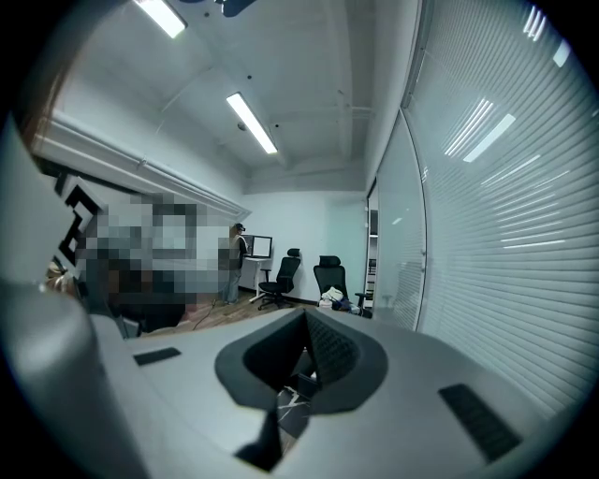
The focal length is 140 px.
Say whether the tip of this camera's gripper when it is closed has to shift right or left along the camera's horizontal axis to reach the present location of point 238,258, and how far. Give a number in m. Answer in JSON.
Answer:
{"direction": "left", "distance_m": 1.235}

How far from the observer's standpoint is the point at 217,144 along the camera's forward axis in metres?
2.62

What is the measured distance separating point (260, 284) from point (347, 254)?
5.904 ft

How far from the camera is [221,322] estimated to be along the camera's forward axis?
1723 millimetres

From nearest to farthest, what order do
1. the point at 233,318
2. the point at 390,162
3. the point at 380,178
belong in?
the point at 390,162 < the point at 380,178 < the point at 233,318

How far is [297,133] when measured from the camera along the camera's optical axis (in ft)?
8.44

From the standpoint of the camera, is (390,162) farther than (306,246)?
No

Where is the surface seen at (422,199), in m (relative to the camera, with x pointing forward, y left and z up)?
(0.714, -0.740, 0.234)

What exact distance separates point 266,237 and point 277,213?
2.179 feet

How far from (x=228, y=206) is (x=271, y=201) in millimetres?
1037

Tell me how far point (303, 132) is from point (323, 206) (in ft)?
5.37

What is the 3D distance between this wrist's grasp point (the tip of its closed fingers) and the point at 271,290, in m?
2.48

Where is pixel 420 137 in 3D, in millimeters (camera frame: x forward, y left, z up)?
(648, -764, 650)

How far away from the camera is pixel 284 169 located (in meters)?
3.45

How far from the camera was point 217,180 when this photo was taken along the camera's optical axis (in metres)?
2.85

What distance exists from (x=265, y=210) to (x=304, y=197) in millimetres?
1032

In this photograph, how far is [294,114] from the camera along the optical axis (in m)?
2.12

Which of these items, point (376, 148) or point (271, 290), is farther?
point (271, 290)

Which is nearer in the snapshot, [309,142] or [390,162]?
[390,162]

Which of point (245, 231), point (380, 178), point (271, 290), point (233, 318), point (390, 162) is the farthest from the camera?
point (245, 231)

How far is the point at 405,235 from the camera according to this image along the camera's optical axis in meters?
0.97

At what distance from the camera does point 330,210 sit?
9.687 feet

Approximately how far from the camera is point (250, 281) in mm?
3232

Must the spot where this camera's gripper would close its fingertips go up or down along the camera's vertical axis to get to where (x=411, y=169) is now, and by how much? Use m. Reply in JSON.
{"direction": "up", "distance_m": 0.554}

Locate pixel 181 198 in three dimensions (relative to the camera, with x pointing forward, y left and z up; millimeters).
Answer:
(2168, 2359, 740)

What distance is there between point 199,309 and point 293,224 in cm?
248.2

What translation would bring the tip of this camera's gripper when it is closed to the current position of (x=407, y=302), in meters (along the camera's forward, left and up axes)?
(0.702, -0.735, -0.407)
